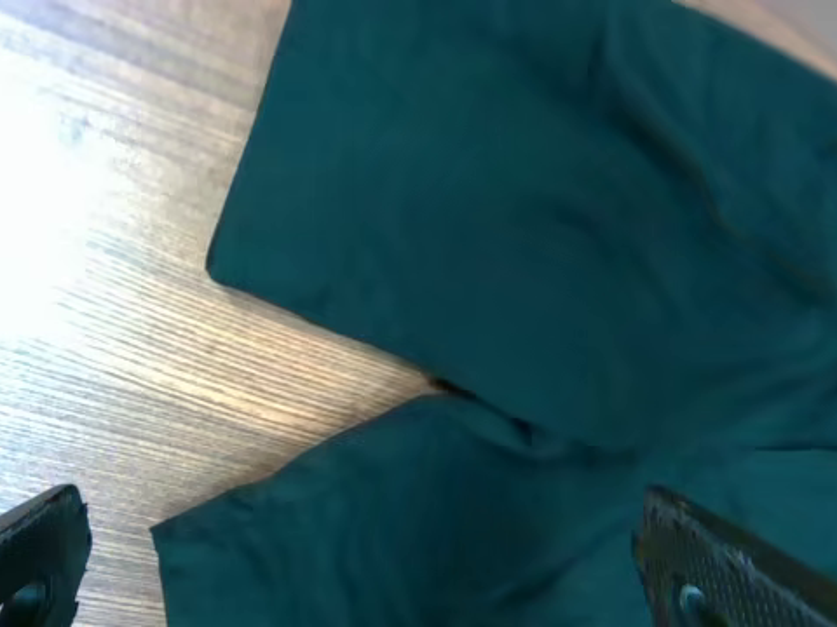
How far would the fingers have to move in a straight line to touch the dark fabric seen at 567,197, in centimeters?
Approximately 28.0cm.
